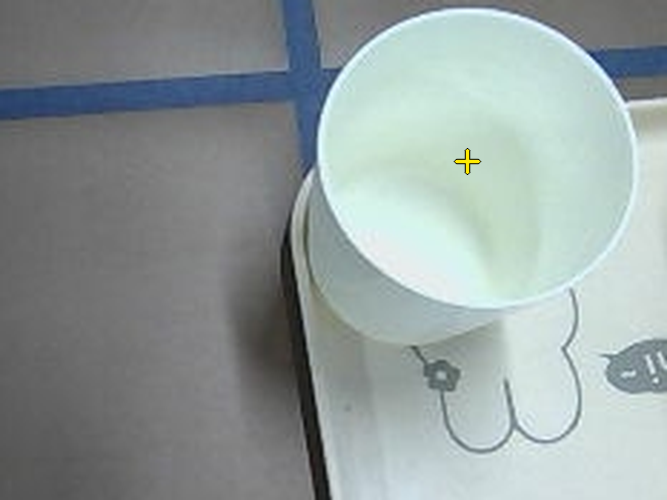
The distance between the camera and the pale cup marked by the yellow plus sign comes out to 38.0 cm.
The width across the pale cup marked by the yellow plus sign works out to 7.9 cm.
